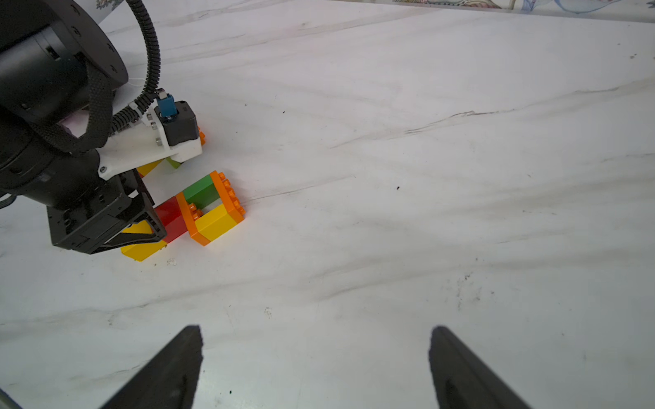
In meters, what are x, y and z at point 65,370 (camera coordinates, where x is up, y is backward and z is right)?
(-0.166, -0.291, -0.281)

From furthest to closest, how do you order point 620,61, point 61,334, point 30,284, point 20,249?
point 620,61 > point 20,249 > point 30,284 > point 61,334

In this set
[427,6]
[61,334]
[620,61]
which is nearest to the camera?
[61,334]

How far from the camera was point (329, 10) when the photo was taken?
515mm

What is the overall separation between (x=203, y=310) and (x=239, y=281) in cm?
4.6

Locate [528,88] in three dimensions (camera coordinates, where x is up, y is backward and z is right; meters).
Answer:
(0.148, -0.386, 0.274)

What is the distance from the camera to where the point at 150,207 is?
10.45 inches

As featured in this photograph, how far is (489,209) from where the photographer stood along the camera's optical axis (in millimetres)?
320

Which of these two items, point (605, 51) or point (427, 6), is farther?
point (427, 6)

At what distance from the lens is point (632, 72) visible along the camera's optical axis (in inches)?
14.93

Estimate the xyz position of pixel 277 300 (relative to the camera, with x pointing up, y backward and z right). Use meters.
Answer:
(-0.095, -0.301, -0.055)

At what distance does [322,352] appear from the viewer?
0.28m

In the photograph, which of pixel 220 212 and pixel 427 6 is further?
pixel 427 6

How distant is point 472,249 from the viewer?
0.997 ft

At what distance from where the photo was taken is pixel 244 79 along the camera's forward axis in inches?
18.00

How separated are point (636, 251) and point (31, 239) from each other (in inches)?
28.05

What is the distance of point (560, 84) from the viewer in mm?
383

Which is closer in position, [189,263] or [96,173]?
[96,173]

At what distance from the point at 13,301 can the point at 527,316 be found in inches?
22.71

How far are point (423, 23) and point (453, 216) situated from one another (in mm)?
337

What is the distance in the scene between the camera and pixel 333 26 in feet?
1.62

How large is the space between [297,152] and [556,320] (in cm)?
32.2

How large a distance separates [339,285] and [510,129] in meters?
0.28
